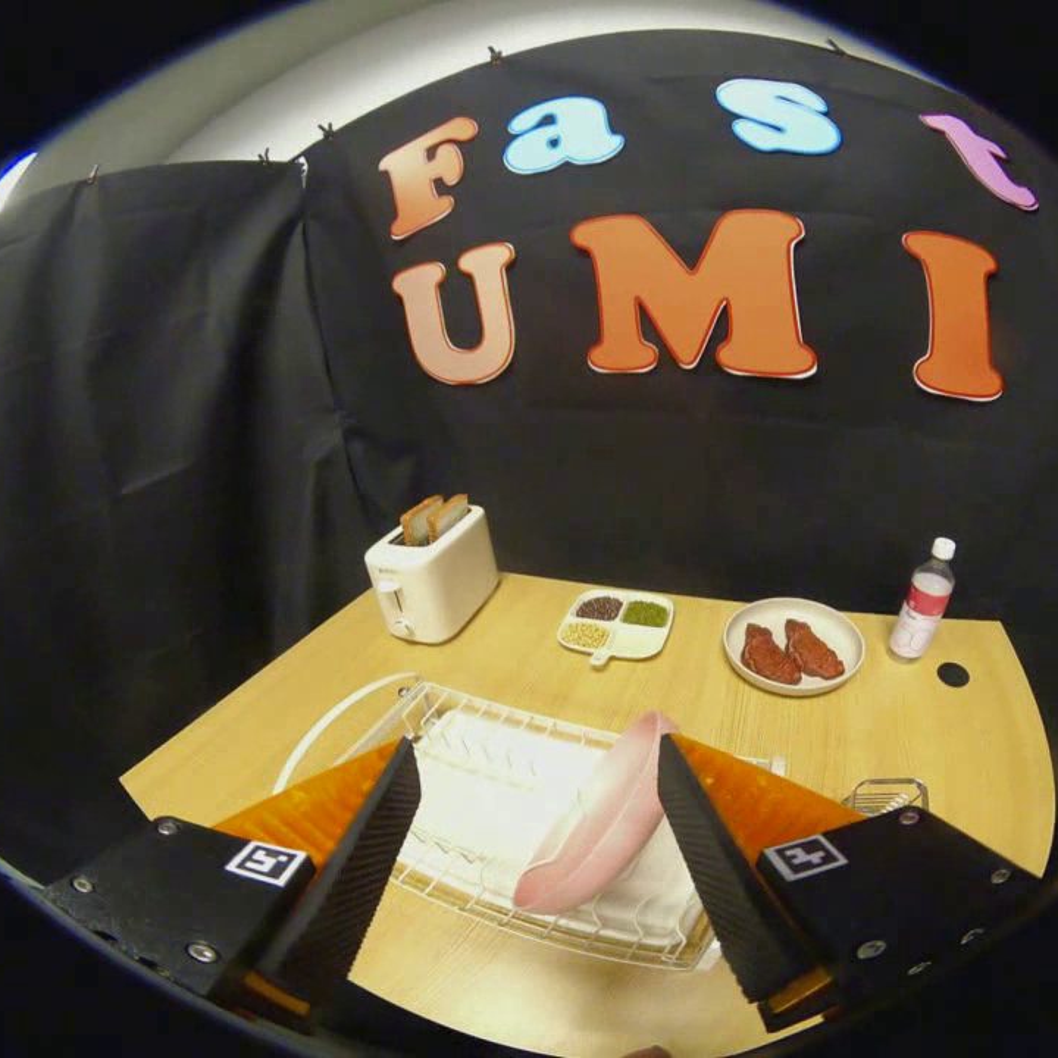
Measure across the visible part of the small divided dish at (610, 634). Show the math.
Physical size ≈ 15.9 cm
Edge pixels: (561, 623), (667, 635)
Apparent size = √((667 − 561)² + (635 − 623)²) = 107 px
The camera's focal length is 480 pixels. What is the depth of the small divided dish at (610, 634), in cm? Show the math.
Depth = focal length × physical size ÷ apparent size = 480 × 15.9 ÷ 107 = 71.3 cm
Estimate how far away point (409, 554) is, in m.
0.664
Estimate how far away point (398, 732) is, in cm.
52.8
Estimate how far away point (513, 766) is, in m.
0.465
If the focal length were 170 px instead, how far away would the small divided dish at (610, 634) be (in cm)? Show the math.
Depth = focal length × physical size ÷ apparent size = 170 × 15.9 ÷ 107 = 25.3 cm
